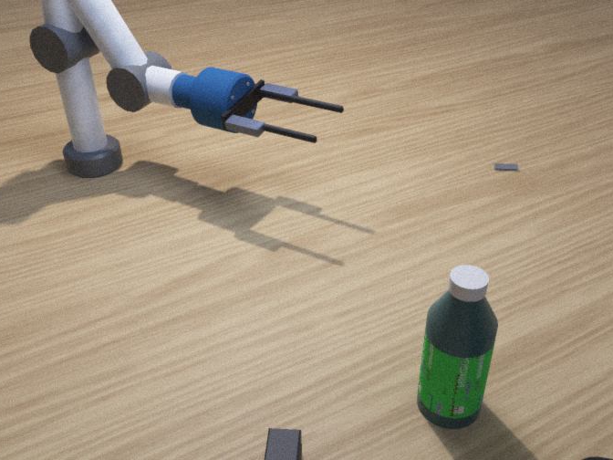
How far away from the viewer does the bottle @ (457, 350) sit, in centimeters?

Around 51.9 cm.

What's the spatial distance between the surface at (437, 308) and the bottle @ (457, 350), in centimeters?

~3.7 cm

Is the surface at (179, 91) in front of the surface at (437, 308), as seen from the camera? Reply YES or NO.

NO

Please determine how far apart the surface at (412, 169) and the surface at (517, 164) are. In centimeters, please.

Somewhere around 15.1 cm.

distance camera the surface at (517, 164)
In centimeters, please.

It's 93.8 cm away.

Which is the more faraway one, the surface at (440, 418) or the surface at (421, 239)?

Probably the surface at (421, 239).

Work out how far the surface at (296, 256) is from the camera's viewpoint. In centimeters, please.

Approximately 78.3 cm.

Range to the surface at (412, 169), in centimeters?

About 94.8 cm.

